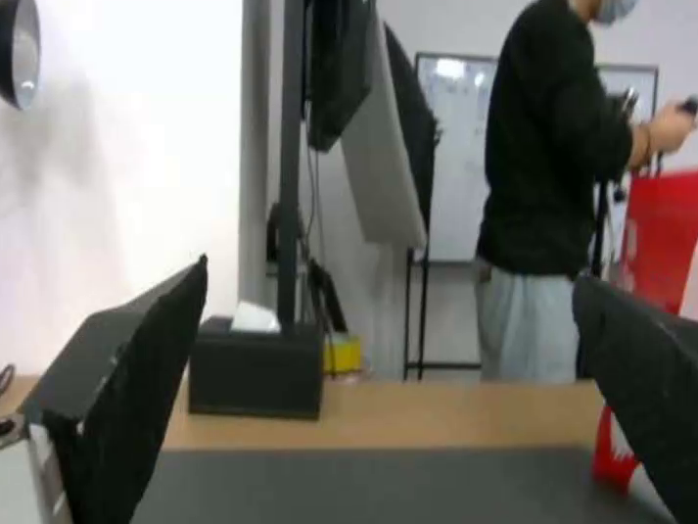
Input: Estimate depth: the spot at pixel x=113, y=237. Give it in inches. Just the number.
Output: 33.3
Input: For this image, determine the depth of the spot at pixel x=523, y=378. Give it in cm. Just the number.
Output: 129.1
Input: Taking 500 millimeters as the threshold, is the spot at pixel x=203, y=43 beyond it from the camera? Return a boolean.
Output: True
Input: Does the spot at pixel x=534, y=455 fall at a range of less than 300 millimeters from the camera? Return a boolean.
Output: False
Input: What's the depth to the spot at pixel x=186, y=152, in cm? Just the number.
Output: 85.3
